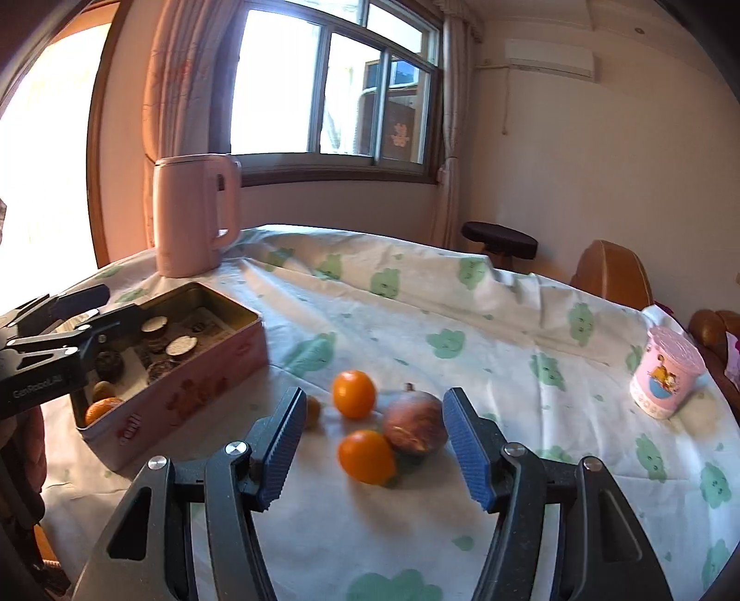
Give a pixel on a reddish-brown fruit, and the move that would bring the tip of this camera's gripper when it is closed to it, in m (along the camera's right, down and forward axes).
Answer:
(415, 428), offset (0.025, 0.030, 0.034)

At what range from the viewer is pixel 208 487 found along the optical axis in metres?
0.05

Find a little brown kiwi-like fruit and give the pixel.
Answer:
[312,410]

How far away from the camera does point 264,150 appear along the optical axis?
3.797ft

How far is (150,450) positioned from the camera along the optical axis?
0.15 meters

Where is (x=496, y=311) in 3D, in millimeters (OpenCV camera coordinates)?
(161, -9, 345)

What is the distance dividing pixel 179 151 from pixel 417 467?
45.03 inches

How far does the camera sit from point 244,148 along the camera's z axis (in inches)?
42.14

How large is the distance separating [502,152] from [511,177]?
0.778 ft

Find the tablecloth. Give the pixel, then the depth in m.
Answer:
[463,324], 0.351 m

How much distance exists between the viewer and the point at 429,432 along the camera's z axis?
0.16 meters

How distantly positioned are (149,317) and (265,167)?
118.9 centimetres

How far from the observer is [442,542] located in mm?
127

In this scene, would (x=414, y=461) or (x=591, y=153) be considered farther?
(x=591, y=153)

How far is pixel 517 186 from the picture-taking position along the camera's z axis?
198.5 centimetres

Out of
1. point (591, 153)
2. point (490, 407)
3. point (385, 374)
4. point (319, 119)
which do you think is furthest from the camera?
point (591, 153)

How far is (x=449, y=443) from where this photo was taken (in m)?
0.20

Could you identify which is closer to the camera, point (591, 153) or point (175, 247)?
point (175, 247)

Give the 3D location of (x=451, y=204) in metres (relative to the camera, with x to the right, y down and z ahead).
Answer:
(0.645, -0.942, 2.153)

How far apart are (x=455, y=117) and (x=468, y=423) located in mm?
2387

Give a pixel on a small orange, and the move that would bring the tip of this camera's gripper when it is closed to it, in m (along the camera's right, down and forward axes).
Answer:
(366, 456), offset (-0.005, 0.047, 0.028)
